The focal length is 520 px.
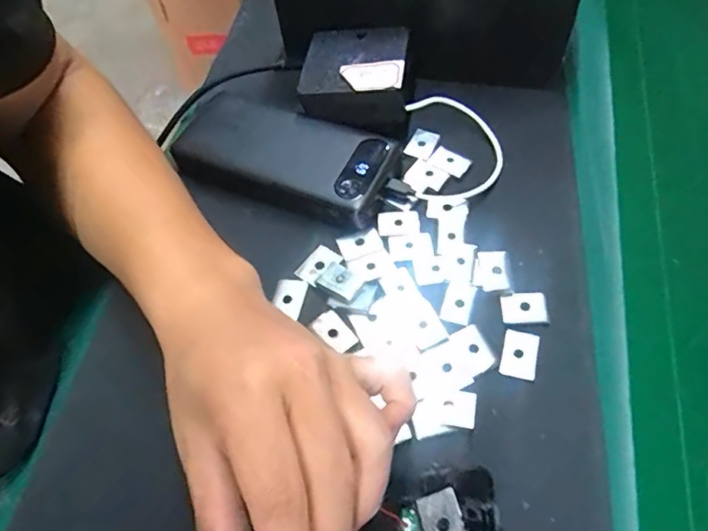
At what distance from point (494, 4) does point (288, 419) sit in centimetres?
35.2

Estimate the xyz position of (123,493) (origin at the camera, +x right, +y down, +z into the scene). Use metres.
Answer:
(-0.125, 0.125, 0.296)

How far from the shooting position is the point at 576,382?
0.960ft

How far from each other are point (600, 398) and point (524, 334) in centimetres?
5.5

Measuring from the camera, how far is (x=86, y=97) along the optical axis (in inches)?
12.83

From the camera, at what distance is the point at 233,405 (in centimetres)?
19.5

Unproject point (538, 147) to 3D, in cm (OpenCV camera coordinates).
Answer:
(14.7, -9.4, 40.5)

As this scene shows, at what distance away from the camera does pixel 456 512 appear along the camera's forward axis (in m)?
0.24

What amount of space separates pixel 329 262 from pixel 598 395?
0.599 feet

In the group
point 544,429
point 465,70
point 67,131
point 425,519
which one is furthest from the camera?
point 465,70

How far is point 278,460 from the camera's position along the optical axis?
188 mm

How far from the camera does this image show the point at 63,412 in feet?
1.04

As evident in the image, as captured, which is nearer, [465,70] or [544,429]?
[544,429]

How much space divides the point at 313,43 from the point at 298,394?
0.30m

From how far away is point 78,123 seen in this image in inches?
12.50

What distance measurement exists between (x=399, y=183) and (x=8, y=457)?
0.927ft

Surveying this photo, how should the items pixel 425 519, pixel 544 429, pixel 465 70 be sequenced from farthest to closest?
pixel 465 70, pixel 544 429, pixel 425 519

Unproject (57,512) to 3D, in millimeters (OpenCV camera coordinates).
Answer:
(-155, 131, 289)

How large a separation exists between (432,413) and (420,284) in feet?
0.28

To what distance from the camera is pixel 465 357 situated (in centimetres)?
30.5

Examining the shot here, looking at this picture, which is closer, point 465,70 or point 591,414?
point 591,414

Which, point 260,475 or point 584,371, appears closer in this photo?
point 260,475

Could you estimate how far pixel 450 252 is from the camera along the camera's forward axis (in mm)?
346
